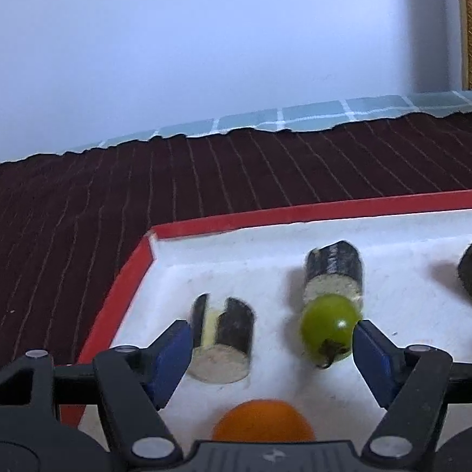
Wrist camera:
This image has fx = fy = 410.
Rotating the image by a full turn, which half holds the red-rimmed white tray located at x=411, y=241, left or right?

right

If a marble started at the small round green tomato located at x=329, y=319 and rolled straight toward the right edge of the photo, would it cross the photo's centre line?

no

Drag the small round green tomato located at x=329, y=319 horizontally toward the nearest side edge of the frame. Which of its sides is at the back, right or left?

left

